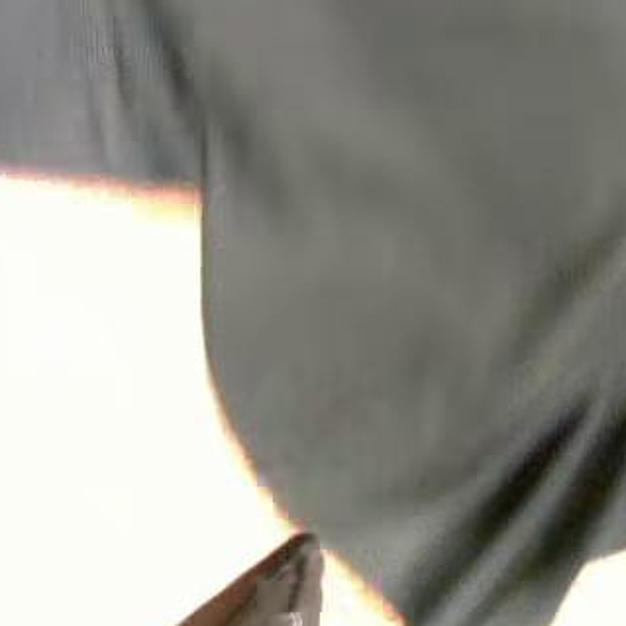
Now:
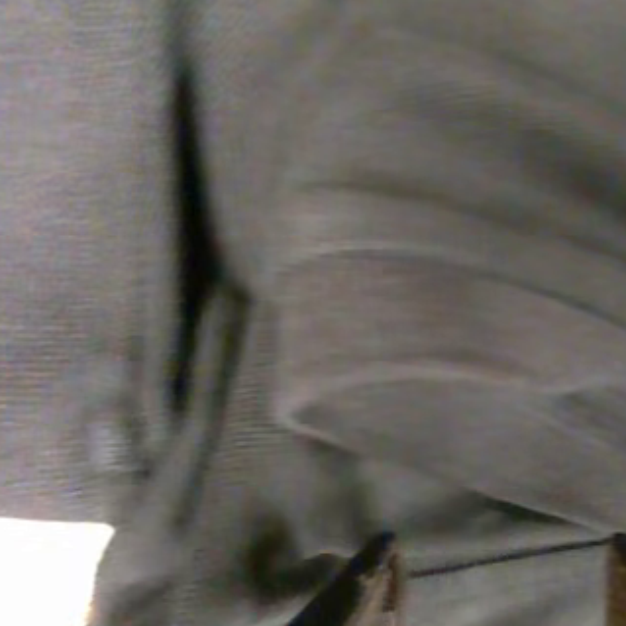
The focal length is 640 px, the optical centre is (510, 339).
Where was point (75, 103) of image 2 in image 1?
out of view
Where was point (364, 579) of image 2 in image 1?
on the gripper
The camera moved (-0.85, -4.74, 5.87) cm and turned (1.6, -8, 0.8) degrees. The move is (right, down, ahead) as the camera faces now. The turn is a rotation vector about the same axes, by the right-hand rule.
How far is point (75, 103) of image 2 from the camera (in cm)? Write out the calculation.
Match in image 1: out of view, so can't triangulate
Estimated depth: about 9.3 cm
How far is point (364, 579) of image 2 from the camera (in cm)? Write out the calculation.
Match in image 1: it moves with the camera, so can't triangulate
Estimated depth: about 7.6 cm
